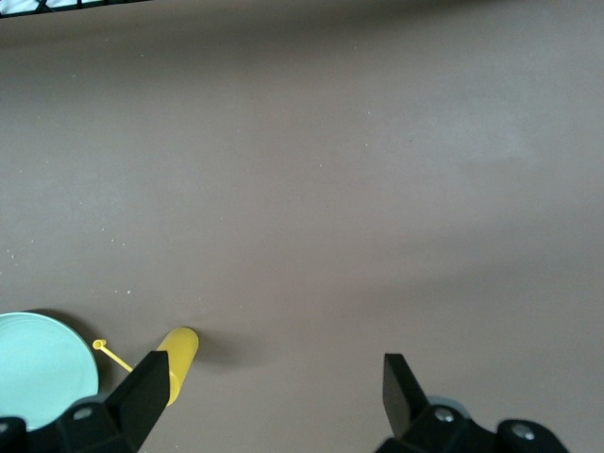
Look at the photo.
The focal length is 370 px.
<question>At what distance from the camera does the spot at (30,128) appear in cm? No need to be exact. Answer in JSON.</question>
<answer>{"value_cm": 50}</answer>
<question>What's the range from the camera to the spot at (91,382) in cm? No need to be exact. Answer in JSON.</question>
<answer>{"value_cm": 51}</answer>
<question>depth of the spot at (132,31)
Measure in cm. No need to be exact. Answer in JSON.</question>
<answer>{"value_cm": 50}</answer>
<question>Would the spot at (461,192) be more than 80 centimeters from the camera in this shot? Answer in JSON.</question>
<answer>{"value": false}</answer>
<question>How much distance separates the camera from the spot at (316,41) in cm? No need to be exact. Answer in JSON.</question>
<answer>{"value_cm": 51}</answer>
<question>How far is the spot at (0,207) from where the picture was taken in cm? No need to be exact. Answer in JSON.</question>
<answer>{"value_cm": 50}</answer>
